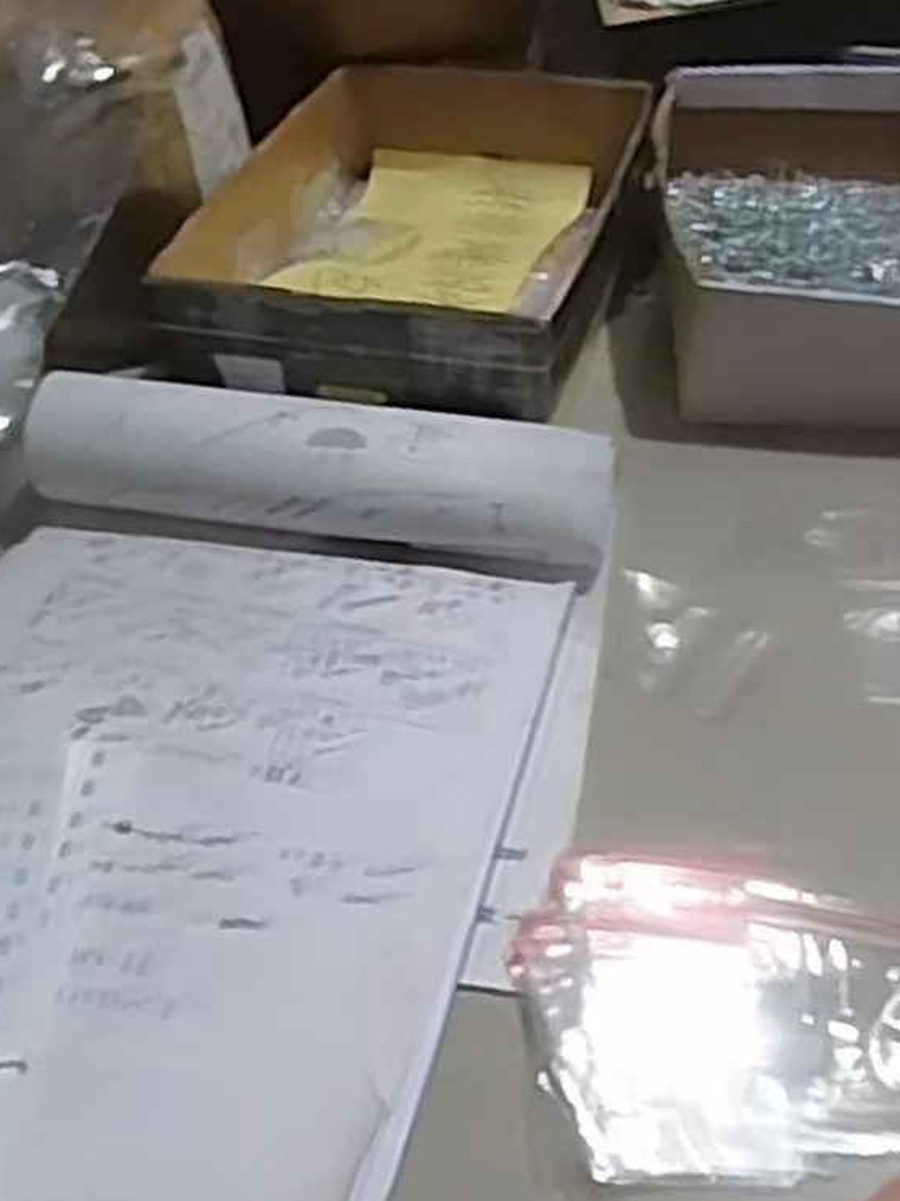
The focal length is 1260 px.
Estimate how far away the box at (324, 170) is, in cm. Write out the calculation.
Opposite edges: (149, 270), (617, 270)
Real size ≈ 22.8 cm
Apparent size = 617 − 149 = 468 px
Distance = focal length × real size ÷ apparent size = 1260 × 22.8 ÷ 468 = 61.4 cm
